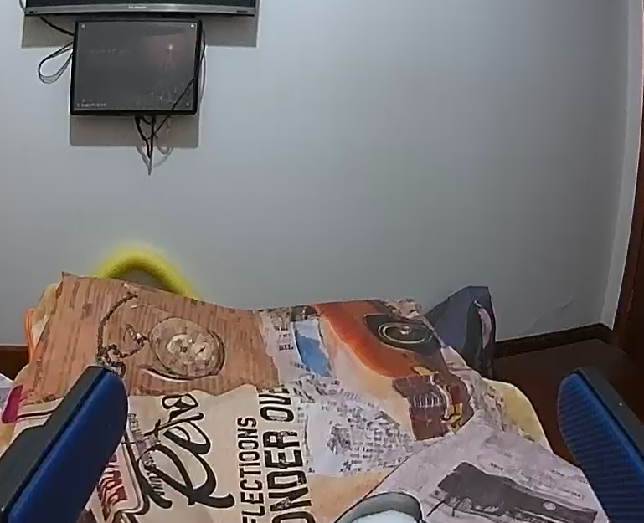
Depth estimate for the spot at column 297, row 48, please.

61.6 inches.

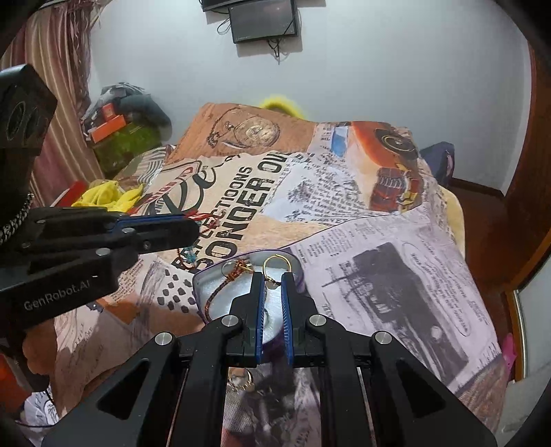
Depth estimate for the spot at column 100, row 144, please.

45.9 inches.

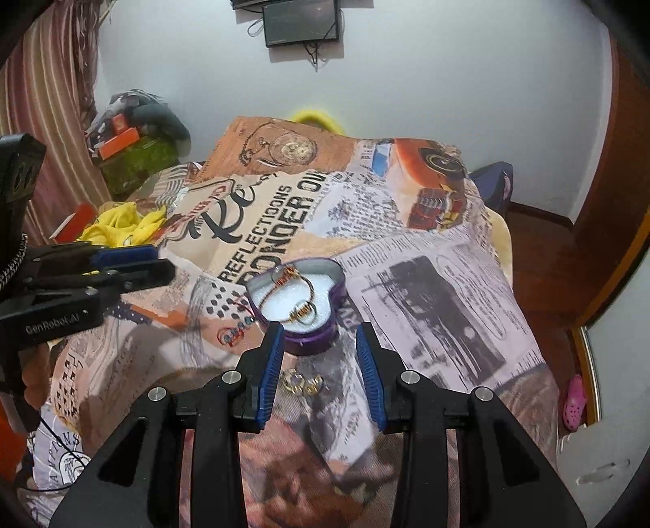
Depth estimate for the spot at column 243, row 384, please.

2.9 inches.

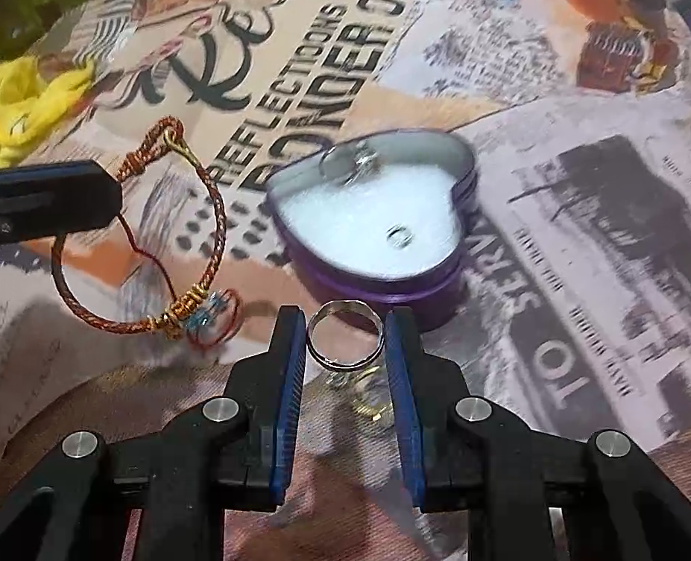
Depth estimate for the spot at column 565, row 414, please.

6.0 inches.

